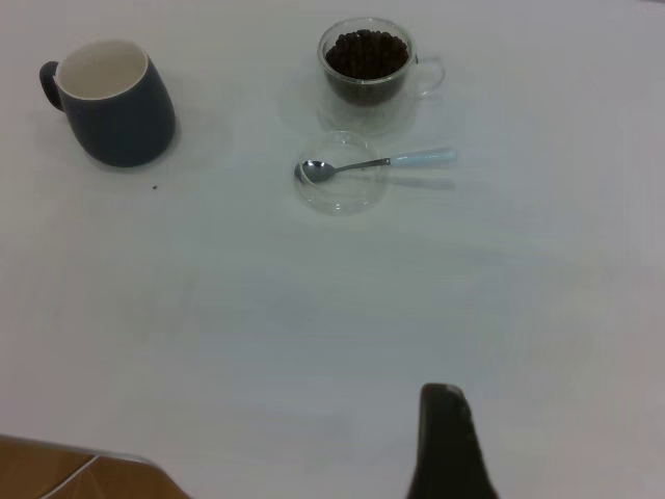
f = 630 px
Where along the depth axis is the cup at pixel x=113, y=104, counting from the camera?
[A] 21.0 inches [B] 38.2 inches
[A]
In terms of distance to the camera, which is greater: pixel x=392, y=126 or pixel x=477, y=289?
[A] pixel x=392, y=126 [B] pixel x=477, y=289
[A]
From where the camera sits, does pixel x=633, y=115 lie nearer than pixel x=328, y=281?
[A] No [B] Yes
[A]
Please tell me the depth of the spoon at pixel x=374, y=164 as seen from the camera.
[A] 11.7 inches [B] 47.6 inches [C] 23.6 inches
[C]
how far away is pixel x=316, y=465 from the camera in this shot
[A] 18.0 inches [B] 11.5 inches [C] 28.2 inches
[A]
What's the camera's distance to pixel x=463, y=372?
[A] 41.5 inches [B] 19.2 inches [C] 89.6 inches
[B]
